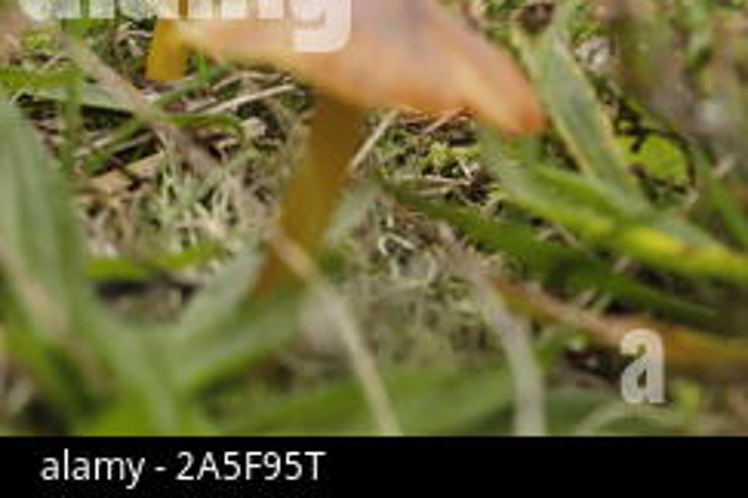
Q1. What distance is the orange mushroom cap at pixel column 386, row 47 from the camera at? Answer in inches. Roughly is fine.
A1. Roughly 11 in from the viewpoint.

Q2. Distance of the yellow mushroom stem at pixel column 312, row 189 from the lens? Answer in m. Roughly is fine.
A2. Roughly 0.29 m.

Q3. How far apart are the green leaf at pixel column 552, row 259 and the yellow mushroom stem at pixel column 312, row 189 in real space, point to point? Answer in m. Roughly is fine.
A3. Best guess: 0.03 m.

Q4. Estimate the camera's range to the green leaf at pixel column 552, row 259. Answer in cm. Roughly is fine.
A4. The green leaf at pixel column 552, row 259 sits about 31 cm away.

